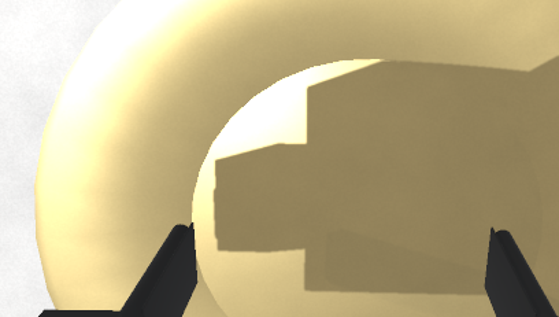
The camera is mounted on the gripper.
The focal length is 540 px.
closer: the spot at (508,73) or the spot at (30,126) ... The spot at (508,73).
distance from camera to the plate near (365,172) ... 173 millimeters.
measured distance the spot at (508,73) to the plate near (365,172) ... 55 millimeters.
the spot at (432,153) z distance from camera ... 168 millimeters.
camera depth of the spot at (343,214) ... 179 millimeters.
